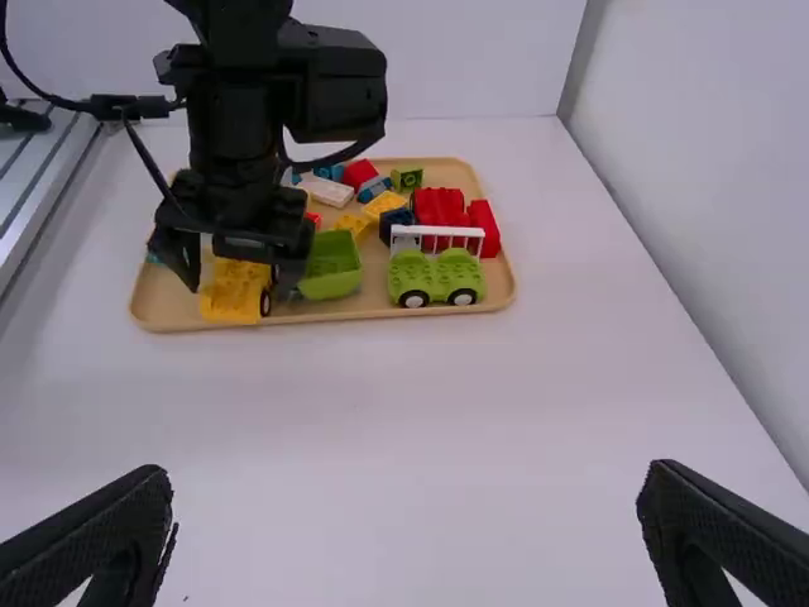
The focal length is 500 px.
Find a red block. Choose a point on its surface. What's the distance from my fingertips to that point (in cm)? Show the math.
Where the fingertips would meet: at (409, 491), depth ≈ 9.5 cm
Red block: at (482, 215), depth ≈ 54.4 cm
Forward = object depth − fingertip depth = 54.4 − 9.5 = 44.9 cm
Right of the fingertips ≈ 8.3 cm
Down from the fingertips ≈ -13.8 cm
Distance = √(forward² + right² + down²) = √(44.9² + 8.3² + (-13.8)²) = 47.7 cm
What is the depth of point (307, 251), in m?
0.395
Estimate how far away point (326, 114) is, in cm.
32.6
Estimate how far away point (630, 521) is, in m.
0.366
